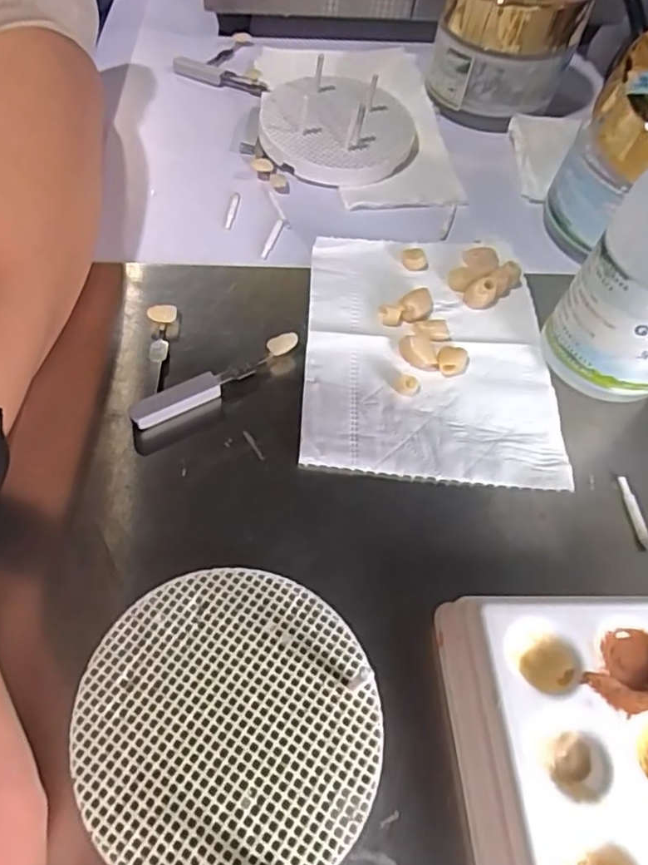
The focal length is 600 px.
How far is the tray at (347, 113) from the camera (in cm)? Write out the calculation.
Endpoints: (258, 127), (416, 127)
Actual size ≈ 8.0 cm
Apparent size = 416 − 258 = 158 px
Distance = focal length × actual size ÷ apparent size = 600 × 8.0 ÷ 158 = 30.4 cm
